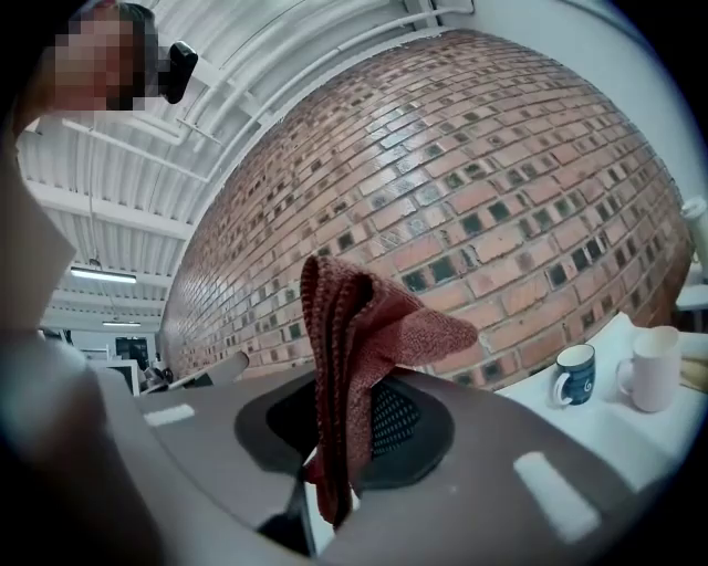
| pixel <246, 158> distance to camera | 93.2 centimetres |
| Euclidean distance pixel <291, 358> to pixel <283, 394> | 53.5 centimetres |
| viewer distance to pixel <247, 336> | 65.1 centimetres |
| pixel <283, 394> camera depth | 6.1 centimetres |
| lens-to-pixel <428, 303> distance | 35.2 centimetres |
